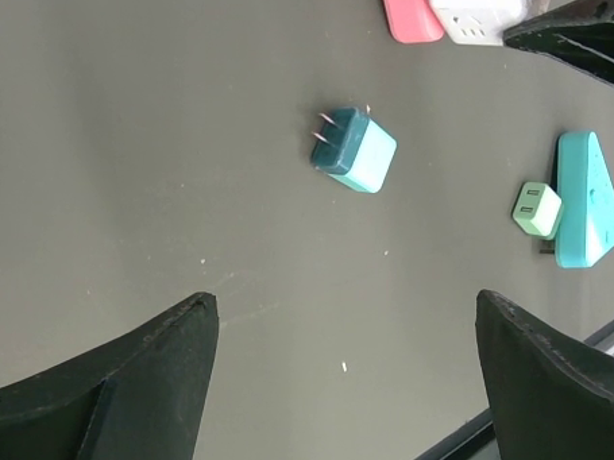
For the log: distance between the teal two-prong plug adapter at pixel 355,153 and the spot at 270,170, in inches? Answer in JSON.
=> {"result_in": 2.1}
Verify: the spot at 452,62 has smaller depth from the camera than the teal two-prong plug adapter at pixel 355,153. Answer in JSON.
=> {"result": false}
Check if the spot at 15,89 is closer to camera than the spot at 319,323. Answer in JSON.
=> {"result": true}
Tell me the distance between the camera and the spot at 57,433. (in inches) Answer in JSON.
=> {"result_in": 2.8}
the depth at the spot at 135,381, in inches? Answer in JSON.
=> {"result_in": 3.8}
Calculate the distance from the spot at 319,323 to the spot at 452,62. (in inches) Answer in JSON.
=> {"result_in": 9.0}
In this picture, how far from the camera is the spot at 270,170, in inches? Answer in JSON.
=> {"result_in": 12.9}
